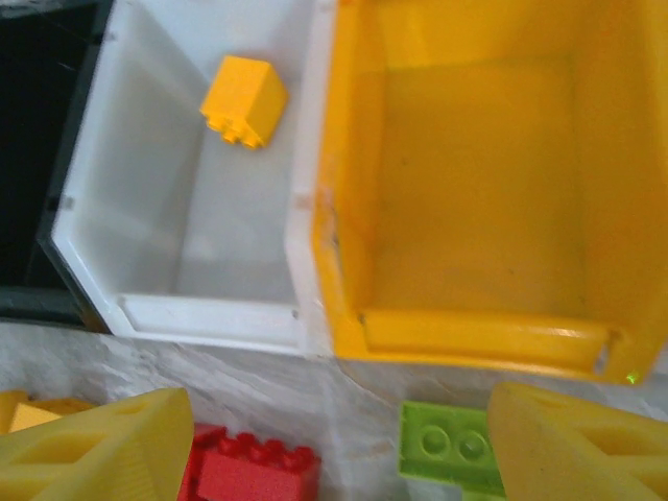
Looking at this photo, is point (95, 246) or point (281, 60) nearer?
point (95, 246)

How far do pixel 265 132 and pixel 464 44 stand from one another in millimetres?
121

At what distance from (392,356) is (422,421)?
38 millimetres

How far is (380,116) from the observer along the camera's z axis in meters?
0.220

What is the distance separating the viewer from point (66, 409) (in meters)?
0.228

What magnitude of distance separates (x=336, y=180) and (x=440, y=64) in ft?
0.428

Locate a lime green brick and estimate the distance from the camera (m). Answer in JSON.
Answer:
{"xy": [449, 445], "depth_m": 0.178}

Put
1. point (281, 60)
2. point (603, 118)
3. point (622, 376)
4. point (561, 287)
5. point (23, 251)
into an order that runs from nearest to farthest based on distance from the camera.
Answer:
point (622, 376) < point (603, 118) < point (561, 287) < point (281, 60) < point (23, 251)

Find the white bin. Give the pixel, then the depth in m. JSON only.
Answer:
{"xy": [209, 313], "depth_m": 0.191}

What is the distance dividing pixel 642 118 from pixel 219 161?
0.217 metres

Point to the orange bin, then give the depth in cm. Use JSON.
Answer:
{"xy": [470, 210], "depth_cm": 21.0}

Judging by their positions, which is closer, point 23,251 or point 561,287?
point 561,287

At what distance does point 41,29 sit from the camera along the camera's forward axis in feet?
0.776

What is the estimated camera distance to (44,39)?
244 millimetres

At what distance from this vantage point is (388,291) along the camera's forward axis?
209 millimetres

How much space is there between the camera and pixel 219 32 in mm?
227

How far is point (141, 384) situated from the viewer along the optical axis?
0.783 ft

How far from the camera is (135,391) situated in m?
0.238

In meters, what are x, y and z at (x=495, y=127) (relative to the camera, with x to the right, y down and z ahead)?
(0.086, -0.066, 0.217)

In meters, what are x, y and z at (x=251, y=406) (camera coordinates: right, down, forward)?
(-0.045, 0.084, 0.218)

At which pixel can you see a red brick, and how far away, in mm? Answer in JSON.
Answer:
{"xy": [251, 475], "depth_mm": 178}
